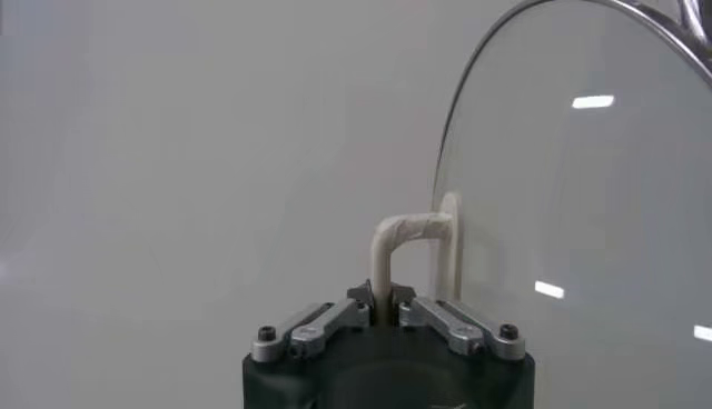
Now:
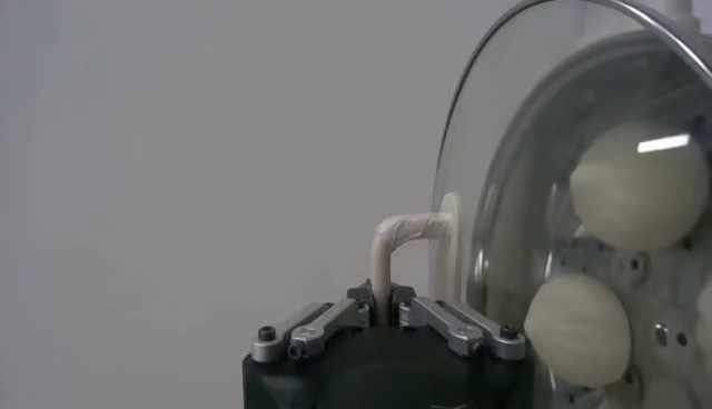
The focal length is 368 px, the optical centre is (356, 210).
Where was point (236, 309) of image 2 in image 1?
[393, 118]
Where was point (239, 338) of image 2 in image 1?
[396, 145]
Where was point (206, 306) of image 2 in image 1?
[365, 116]
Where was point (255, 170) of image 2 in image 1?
out of view
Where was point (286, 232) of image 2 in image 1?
[443, 39]
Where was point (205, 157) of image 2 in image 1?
out of view
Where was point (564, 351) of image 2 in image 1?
out of view
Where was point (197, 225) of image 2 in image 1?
[357, 41]
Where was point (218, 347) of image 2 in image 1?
[376, 154]
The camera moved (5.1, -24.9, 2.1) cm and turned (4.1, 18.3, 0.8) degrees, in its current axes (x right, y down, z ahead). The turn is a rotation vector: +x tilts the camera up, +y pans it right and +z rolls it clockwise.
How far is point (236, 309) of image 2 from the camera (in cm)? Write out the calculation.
Same point in image 1: (393, 118)
Lens distortion: small
Without the rotation = (393, 118) rotated by (-4.1, -18.3, -0.8) degrees = (273, 145)
Parallax in y = 145 - 309 = -164 px
Pixels from centre = 145 - 210 = -65 px
Depth = (focal length * move down - pixels from centre * move ahead) / parallax = (368 * (-24.9) - (-65) * 2.1) / (-164) = (-9163.2 - (-136.5)) / (-164) = -9026.7 / (-164) = 55.0 cm
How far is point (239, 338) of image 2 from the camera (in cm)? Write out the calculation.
Same point in image 1: (396, 145)
Lens distortion: small
Without the rotation = (396, 145) rotated by (-4.1, -18.3, -0.8) degrees = (277, 171)
Parallax in y = 171 - 338 = -167 px
Pixels from centre = 171 - 210 = -39 px
Depth = (focal length * move down - pixels from centre * move ahead) / parallax = (368 * (-24.9) - (-39) * 2.1) / (-167) = (-9163.2 - (-81.9)) / (-167) = -9081.3 / (-167) = 54.4 cm
